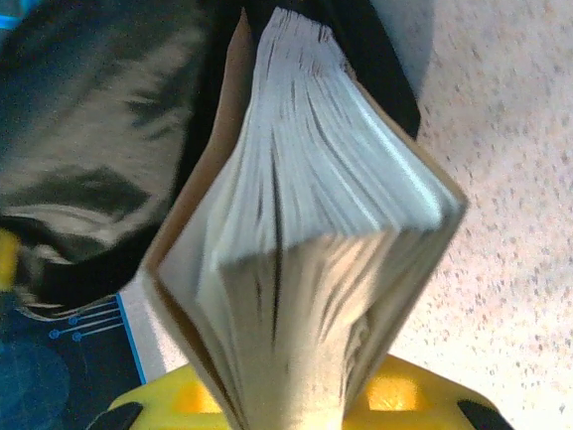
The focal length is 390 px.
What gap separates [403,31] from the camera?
251 millimetres

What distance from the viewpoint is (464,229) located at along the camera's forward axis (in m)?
0.235

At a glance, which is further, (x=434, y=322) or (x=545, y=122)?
(x=434, y=322)

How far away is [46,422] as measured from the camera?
731mm

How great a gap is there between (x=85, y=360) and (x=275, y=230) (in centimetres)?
92.0

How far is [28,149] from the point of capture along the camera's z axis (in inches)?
8.48

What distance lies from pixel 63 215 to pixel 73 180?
0.026 m

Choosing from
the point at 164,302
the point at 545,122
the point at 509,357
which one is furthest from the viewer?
the point at 509,357

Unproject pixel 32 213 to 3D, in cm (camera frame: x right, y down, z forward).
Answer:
(-15.2, -0.1, 23.2)

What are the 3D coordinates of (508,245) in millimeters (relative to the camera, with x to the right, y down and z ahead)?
(126, 17, 216)

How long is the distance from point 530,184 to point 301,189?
0.193 meters

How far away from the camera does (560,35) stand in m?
0.186

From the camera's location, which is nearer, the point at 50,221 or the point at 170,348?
the point at 50,221

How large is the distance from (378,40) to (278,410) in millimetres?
251

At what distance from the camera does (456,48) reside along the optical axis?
0.742 feet

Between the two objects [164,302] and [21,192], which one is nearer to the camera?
[164,302]

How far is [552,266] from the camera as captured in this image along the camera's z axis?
0.200 metres

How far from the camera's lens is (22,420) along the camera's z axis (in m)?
0.717

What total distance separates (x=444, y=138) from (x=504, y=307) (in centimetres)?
10.6

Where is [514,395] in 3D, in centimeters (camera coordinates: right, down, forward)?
(13.3, 10.6, 22.2)

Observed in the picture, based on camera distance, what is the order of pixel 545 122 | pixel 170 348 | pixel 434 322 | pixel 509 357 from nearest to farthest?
1. pixel 545 122
2. pixel 509 357
3. pixel 434 322
4. pixel 170 348

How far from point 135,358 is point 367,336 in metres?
0.919

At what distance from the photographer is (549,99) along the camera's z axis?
0.633 ft
